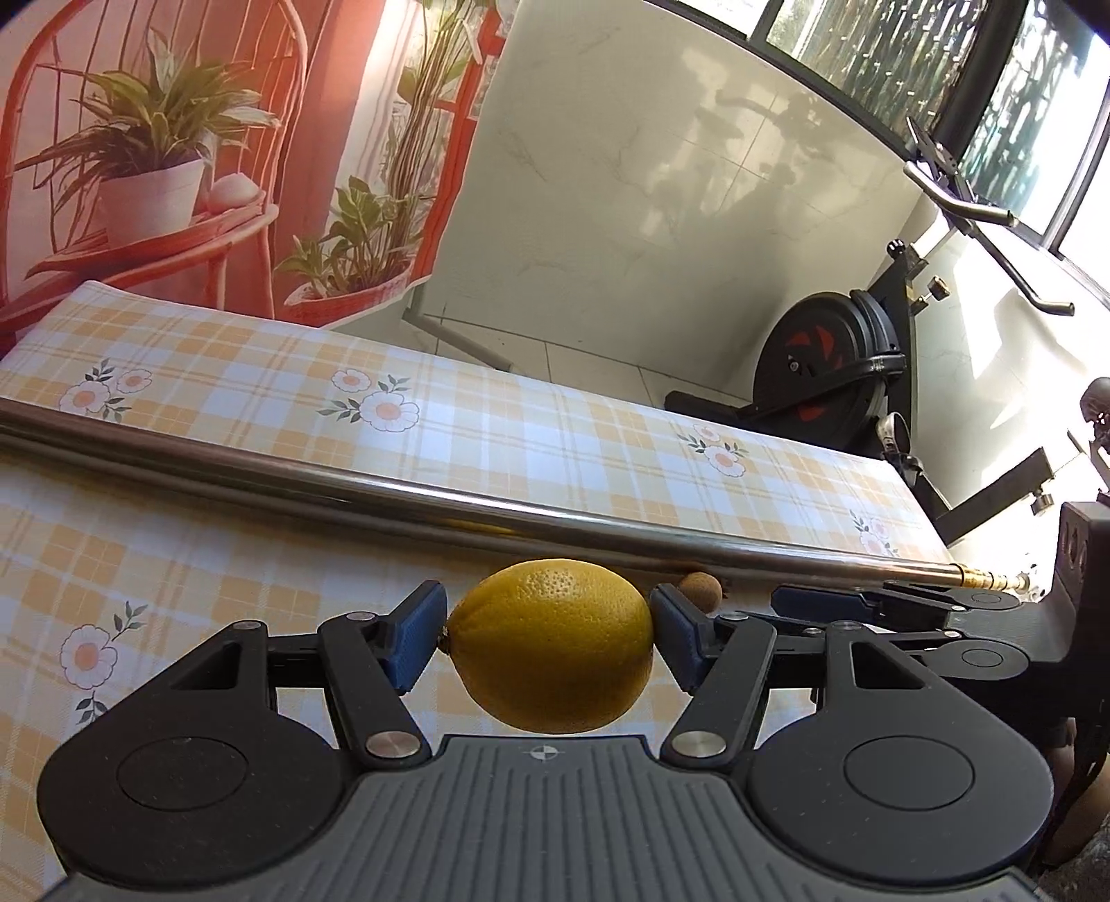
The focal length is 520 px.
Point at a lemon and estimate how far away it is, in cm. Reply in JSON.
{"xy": [549, 643], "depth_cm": 11.8}
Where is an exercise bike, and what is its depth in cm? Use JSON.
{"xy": [834, 383], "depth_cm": 106.8}
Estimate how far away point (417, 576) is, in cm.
24.2
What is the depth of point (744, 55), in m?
0.896
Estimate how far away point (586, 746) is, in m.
0.061
